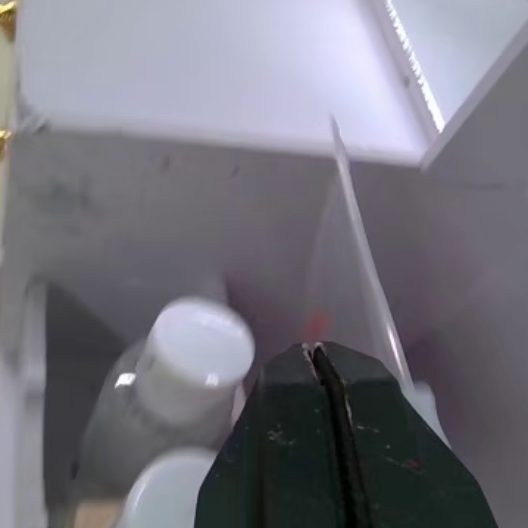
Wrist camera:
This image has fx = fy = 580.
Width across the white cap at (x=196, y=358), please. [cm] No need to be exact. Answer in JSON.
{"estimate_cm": 2}

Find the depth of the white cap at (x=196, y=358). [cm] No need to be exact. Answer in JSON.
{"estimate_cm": 12}

